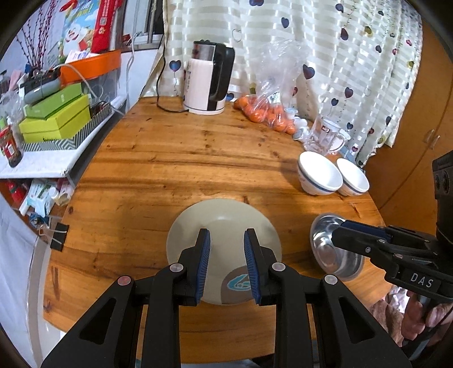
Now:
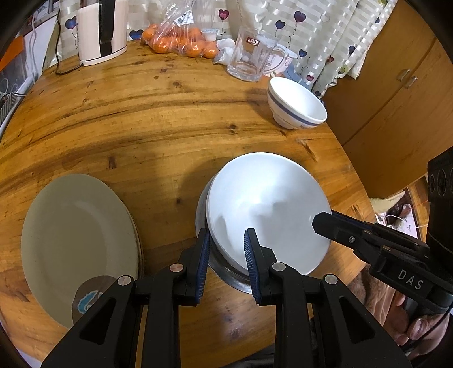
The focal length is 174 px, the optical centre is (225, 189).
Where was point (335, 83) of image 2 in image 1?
[374, 152]
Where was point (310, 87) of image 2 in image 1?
[354, 158]
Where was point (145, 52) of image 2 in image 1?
[241, 117]
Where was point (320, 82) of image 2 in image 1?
[363, 152]
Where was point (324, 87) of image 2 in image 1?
[366, 156]
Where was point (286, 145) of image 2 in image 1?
[343, 207]
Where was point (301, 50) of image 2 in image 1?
[348, 123]
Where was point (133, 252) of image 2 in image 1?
[278, 250]
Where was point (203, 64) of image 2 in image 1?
[287, 140]
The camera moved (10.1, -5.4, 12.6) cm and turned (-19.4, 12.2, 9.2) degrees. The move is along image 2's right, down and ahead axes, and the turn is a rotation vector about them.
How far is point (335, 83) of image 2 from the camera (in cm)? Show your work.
Same point in image 1: (374, 152)
Lens distortion: too large to triangulate
Depth by eye ≈ 69.9 cm
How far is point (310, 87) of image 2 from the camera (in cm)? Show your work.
Same point in image 1: (354, 158)
Lens distortion: too large to triangulate
Depth by eye ≈ 79.0 cm
